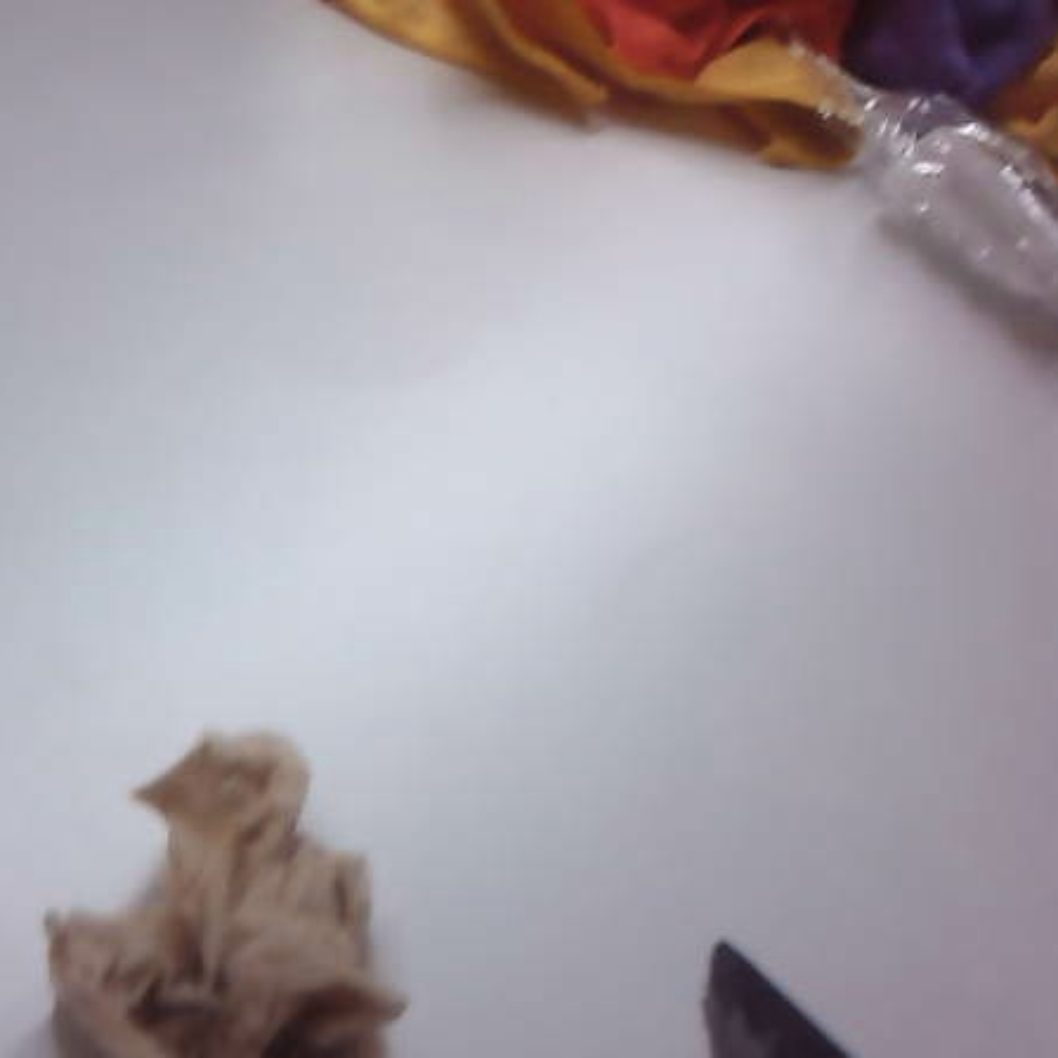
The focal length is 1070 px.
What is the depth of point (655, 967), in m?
0.175
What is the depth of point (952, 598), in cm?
26.2
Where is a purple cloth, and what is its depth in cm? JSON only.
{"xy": [964, 48], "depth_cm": 47.1}
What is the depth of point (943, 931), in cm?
19.5
